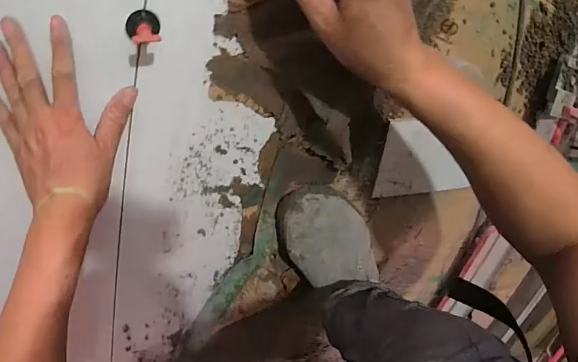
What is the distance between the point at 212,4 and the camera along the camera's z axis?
381 millimetres

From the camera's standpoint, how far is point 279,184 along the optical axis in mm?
515

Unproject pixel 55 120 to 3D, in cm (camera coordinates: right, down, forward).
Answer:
(-21.5, -5.4, 35.3)

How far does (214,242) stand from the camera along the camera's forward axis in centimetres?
54.5

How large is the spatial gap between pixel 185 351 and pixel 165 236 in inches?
10.28

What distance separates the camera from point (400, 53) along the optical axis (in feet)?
1.021

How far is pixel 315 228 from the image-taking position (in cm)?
51.1

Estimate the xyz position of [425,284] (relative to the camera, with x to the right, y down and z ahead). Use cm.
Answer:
(26.1, 19.3, 76.0)

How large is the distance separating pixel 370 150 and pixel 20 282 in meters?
0.414

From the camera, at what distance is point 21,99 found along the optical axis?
34.2 centimetres

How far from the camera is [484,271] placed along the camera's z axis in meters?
0.747

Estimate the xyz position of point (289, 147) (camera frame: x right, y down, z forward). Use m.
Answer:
(0.000, -0.038, 0.484)

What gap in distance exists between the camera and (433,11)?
0.449 m

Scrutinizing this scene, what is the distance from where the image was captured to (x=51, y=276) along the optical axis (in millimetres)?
324
